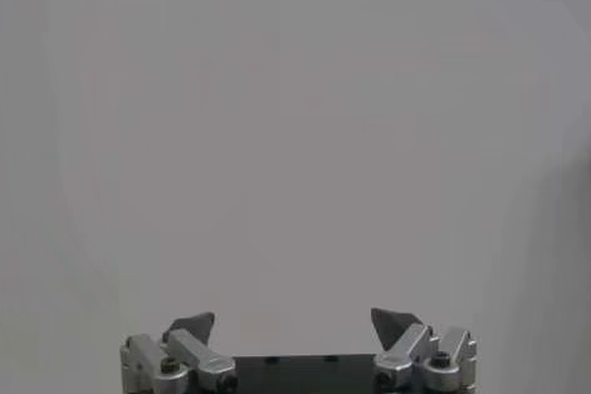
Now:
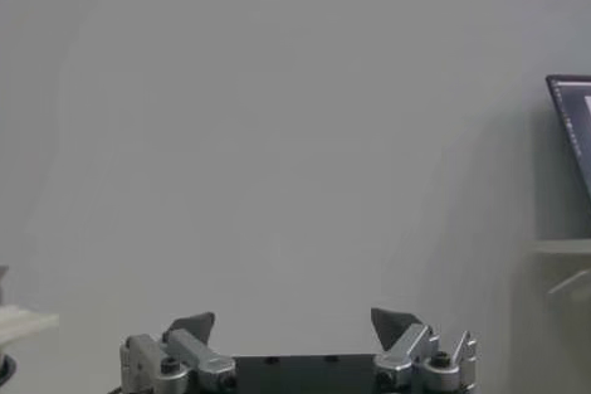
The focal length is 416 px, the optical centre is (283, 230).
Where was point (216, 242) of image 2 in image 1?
[290, 348]
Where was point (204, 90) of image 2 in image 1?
[257, 201]
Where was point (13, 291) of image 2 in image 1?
out of view
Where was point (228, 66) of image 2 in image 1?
[276, 174]
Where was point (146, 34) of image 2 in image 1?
[196, 159]
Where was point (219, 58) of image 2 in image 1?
[267, 169]
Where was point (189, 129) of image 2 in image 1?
[248, 241]
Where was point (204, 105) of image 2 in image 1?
[259, 215]
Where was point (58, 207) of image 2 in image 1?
[135, 336]
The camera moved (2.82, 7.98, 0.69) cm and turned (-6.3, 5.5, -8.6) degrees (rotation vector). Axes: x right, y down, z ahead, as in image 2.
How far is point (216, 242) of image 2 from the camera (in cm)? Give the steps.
Same point in image 1: (290, 348)
Lens distortion: small
With the camera's turn undone = (290, 348) rotated by (6.3, -5.5, 8.6) degrees = (236, 297)
Disparity in y = 297 - 242 = 55 px
Pixels from centre = 297 - 230 = 67 px
Depth = (focal length · move down - pixels from centre · move ahead) / disparity = (416 · 7.98 - 67 · 0.69) / 55 = (3319.68 - 46.23) / 55 = 3273.45 / 55 = 59.5 cm
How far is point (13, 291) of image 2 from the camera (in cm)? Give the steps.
Same point in image 1: out of view, so can't triangulate
Estimated depth ≈ 55.5 cm
